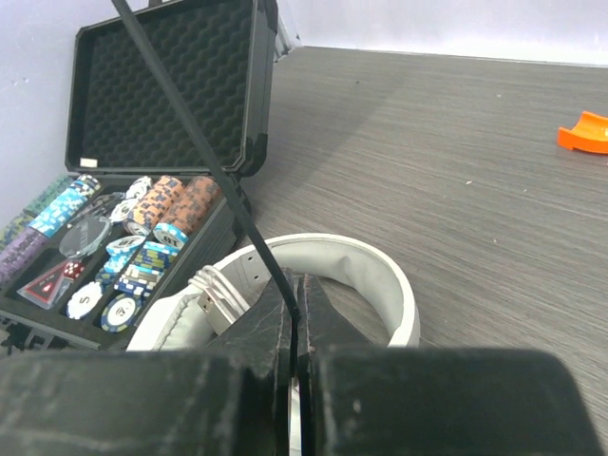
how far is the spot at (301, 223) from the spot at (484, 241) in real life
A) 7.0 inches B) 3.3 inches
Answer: A) 7.0 inches
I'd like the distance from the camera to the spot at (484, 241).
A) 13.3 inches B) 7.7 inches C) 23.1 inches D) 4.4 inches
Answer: A) 13.3 inches
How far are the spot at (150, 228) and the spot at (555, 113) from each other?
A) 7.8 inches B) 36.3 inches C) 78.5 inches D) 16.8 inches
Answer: D) 16.8 inches
